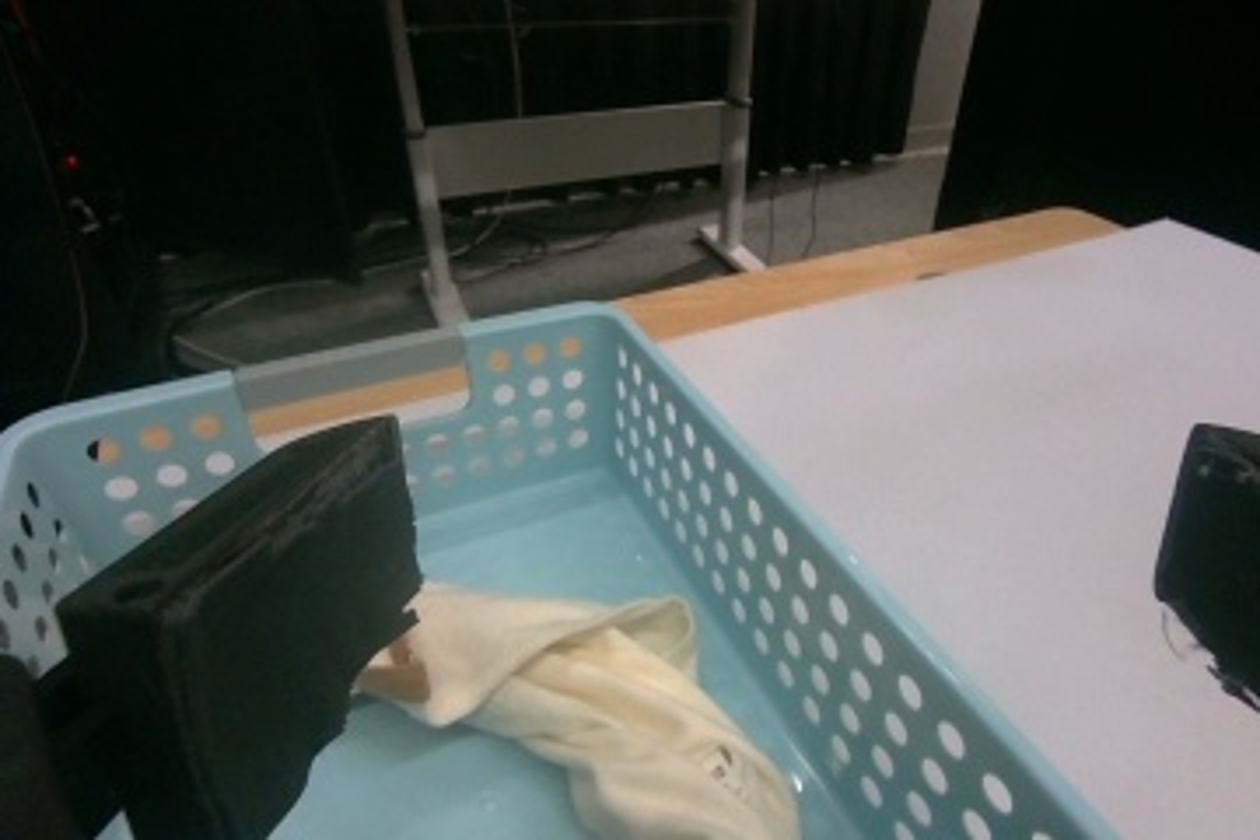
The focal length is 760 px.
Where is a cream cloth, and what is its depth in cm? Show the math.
Position in the image: (561, 673)
Opposite edges: (396, 703), (732, 723)
Size in the image = sqrt((732 - 396)^2 + (723 - 703)^2) = 337 px
Real size ≈ 10.3 cm
Distance from the camera = focal length * real size / size in the image = 760 * 10.3 / 337 = 23.2 cm
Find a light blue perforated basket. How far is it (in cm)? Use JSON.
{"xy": [593, 491], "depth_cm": 35.0}
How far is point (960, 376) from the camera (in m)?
0.447
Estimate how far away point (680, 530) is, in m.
0.304
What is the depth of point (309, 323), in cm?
173.8
